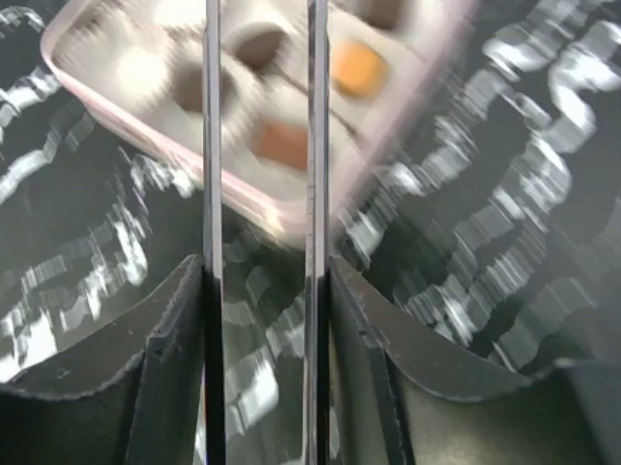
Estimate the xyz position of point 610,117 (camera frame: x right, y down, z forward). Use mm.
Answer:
(169, -65, 321)

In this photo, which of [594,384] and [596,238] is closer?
[594,384]

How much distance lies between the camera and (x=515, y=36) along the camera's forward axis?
0.336m

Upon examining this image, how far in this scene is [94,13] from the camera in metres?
0.307

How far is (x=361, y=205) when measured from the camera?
316 mm

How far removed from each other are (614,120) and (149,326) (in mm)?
310

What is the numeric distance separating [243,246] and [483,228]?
13.2 centimetres

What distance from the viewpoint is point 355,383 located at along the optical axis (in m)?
0.100

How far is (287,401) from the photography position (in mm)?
293

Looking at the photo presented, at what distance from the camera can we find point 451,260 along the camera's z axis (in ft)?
1.005

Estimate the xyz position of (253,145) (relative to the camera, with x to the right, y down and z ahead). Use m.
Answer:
(-0.032, -0.048, 0.305)

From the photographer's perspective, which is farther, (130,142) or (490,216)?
(130,142)

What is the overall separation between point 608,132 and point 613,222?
0.171ft

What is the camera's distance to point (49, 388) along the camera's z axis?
0.065 m

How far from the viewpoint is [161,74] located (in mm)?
306

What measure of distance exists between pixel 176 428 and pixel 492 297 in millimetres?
232

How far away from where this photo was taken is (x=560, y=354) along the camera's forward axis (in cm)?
29.2

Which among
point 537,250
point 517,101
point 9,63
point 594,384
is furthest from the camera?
point 9,63

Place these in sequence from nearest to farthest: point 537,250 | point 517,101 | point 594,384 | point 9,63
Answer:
point 594,384
point 537,250
point 517,101
point 9,63

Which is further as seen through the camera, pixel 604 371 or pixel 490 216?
pixel 490 216

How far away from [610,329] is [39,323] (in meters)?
0.306

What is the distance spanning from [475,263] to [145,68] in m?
0.212

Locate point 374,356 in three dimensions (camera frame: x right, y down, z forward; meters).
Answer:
(0.009, 0.018, 0.085)
